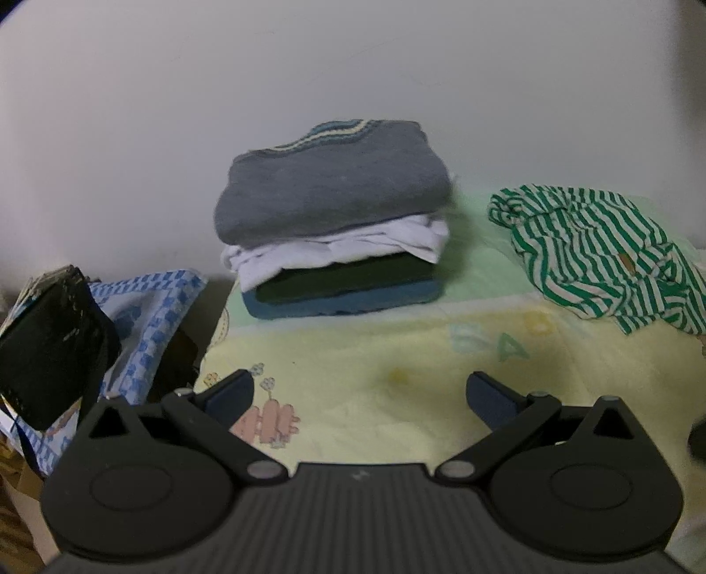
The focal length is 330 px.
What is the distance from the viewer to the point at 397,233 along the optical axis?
286mm

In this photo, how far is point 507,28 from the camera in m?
0.311

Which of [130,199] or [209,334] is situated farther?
[209,334]

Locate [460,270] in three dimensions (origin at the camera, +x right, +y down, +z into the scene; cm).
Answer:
(12.5, -2.8, 41.0)

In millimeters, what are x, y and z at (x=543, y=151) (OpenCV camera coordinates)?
(293, -230, 439)

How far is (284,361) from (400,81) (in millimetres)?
394

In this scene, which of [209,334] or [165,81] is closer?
[165,81]

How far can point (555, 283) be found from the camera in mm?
333

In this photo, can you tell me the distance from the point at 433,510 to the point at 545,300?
368 millimetres

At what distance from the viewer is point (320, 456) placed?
0.265 meters

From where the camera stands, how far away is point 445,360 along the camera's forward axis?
32.0 cm

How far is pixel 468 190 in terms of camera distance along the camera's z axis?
0.502 m

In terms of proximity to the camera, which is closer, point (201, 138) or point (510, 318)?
point (510, 318)

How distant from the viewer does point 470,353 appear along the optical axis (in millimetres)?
321

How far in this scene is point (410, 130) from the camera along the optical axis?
0.990 ft

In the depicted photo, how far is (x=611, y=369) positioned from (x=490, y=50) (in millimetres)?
434

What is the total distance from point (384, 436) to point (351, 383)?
6.6cm

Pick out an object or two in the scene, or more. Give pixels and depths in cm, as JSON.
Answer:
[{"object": "grey knit sweater", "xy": [330, 194], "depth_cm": 26.3}, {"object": "blue-checked cloth", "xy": [146, 309], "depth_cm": 47.5}, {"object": "yellow mat", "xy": [375, 353], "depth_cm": 33.9}, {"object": "crumpled green-and-white striped shirt", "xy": [596, 251], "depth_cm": 36.1}]
